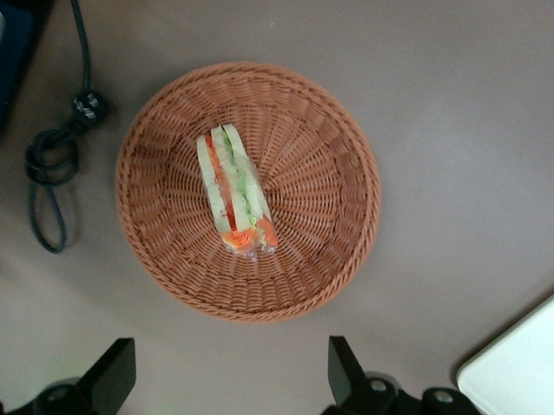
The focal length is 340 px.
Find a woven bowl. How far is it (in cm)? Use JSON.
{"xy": [329, 173], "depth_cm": 39.7}
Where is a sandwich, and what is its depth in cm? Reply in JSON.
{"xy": [234, 201], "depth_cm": 34.5}
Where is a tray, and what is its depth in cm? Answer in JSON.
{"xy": [511, 363], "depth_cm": 44.8}
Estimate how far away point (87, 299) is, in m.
0.469
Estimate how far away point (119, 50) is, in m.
0.387
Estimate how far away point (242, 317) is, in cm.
39.3
